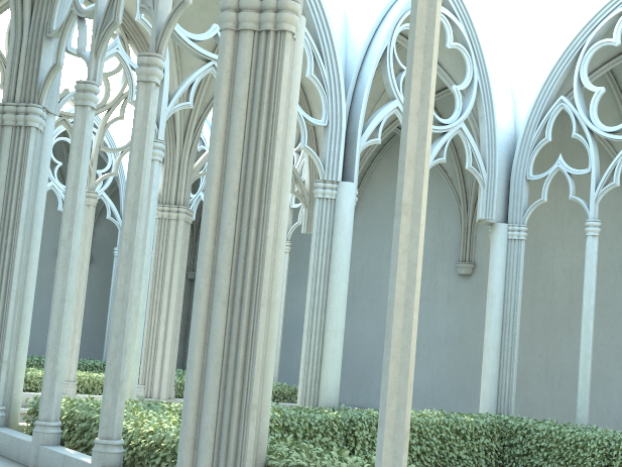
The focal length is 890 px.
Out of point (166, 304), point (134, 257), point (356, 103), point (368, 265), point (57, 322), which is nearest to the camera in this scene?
point (134, 257)

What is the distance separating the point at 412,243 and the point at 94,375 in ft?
39.0

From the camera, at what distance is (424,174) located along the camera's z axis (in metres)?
4.92

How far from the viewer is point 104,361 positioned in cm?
2341

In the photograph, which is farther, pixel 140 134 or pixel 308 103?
pixel 308 103

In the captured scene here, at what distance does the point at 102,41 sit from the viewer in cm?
874

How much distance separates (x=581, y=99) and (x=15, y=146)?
9016mm

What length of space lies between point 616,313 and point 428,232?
575 cm

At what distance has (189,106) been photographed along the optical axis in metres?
11.3

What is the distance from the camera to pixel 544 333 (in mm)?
19307

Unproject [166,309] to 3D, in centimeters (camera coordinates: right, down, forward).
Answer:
(-259, 136, 1602)

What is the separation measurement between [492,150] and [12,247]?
824cm

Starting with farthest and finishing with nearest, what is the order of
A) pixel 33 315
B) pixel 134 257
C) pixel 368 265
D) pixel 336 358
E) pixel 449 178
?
pixel 33 315, pixel 368 265, pixel 449 178, pixel 336 358, pixel 134 257

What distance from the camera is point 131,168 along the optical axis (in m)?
7.57

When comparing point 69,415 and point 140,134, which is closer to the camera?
point 140,134

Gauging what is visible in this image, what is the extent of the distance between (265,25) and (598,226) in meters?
9.12

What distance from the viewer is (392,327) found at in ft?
15.8

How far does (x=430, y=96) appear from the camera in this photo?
4973mm

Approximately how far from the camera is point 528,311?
19.7 metres

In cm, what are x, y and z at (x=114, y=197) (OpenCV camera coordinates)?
(-648, -119, 2951)

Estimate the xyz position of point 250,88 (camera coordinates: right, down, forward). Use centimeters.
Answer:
(-41, -99, 616)

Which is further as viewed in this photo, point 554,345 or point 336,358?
point 554,345

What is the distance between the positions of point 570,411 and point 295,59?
46.4ft
